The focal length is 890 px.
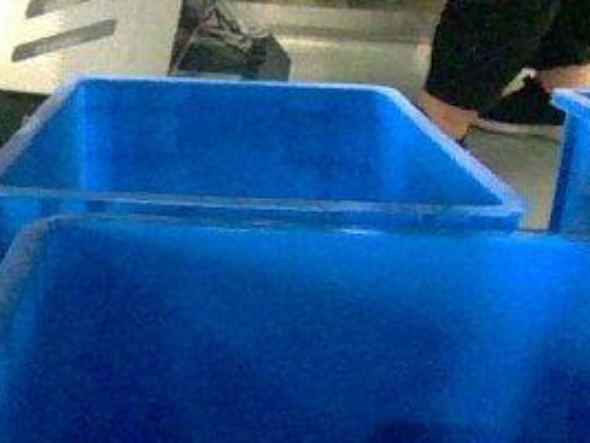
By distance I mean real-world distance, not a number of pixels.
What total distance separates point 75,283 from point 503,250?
0.225 m

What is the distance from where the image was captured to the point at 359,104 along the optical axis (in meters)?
0.878

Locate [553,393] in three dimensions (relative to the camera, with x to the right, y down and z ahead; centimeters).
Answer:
(14.3, 9.7, 50.7)

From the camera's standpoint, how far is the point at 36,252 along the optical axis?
0.410 metres

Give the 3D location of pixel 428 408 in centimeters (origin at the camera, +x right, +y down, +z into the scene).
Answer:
(7.5, 10.8, 51.1)

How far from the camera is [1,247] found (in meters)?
0.495

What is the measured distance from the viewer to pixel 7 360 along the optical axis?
1.109 ft

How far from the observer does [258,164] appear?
896 millimetres

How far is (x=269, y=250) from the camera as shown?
0.472 m

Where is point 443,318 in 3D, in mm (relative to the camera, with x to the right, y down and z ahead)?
(80, 54, 493)

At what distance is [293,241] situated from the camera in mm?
472

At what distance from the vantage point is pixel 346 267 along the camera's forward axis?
1.571 ft

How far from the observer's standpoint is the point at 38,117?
0.690 metres
